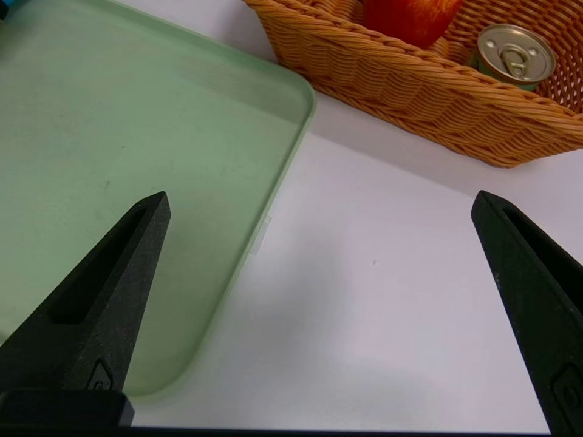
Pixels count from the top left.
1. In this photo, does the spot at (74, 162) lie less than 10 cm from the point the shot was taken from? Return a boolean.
False
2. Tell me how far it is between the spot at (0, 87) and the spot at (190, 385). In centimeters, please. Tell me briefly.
Approximately 25.8 cm.
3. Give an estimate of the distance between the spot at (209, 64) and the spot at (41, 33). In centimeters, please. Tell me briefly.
Somewhere around 13.8 cm.
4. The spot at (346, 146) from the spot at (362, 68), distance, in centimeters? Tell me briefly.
Close to 6.2 cm.
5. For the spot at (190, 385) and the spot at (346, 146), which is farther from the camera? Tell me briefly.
The spot at (346, 146), by depth.
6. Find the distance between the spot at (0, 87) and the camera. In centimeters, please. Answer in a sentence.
It's about 28.7 cm away.
